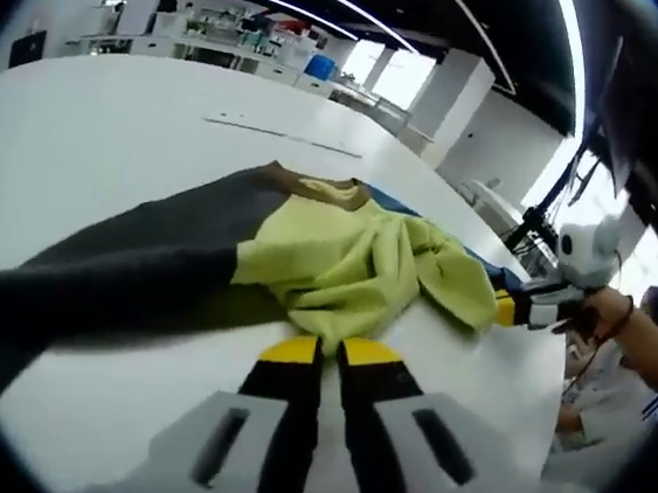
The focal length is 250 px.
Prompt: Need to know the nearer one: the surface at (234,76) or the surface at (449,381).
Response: the surface at (449,381)

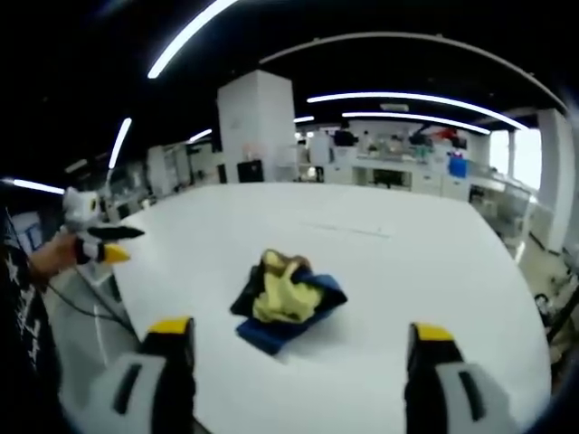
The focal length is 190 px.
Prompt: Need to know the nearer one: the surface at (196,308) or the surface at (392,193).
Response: the surface at (196,308)

